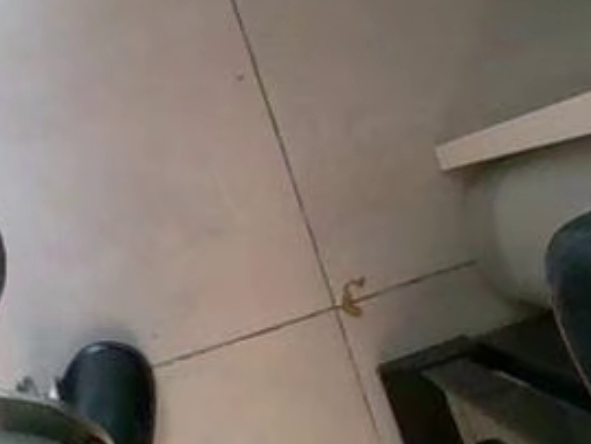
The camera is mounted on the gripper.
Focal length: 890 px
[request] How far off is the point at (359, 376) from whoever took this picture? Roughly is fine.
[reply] 27 in
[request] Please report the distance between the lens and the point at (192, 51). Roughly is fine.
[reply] 26 in
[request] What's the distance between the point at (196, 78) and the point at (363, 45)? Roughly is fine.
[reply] 5 in
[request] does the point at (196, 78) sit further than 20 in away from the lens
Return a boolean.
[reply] True
